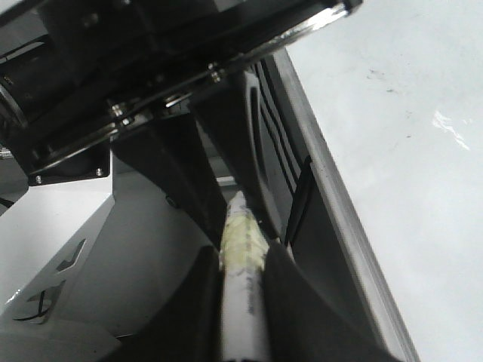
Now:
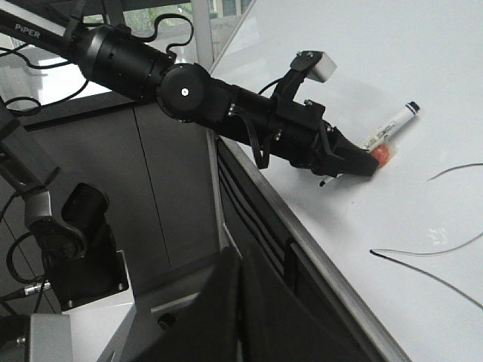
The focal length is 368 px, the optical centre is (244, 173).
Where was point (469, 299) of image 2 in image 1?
out of view
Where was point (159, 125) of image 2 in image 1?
out of view
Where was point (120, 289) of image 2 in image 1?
[98, 174]
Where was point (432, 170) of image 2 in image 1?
out of view
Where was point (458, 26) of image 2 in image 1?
out of view
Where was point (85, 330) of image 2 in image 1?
[53, 212]
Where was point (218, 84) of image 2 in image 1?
moved
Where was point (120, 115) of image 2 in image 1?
out of view
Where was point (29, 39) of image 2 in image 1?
moved
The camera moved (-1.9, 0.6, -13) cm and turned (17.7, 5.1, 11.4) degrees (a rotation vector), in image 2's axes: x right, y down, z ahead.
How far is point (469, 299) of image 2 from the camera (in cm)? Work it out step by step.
Same point in image 1: out of view, so can't triangulate
Depth by eye ≈ 31.6 cm
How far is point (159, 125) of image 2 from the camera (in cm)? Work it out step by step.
Same point in image 1: out of view, so can't triangulate
Depth by eye ≈ 106.0 cm
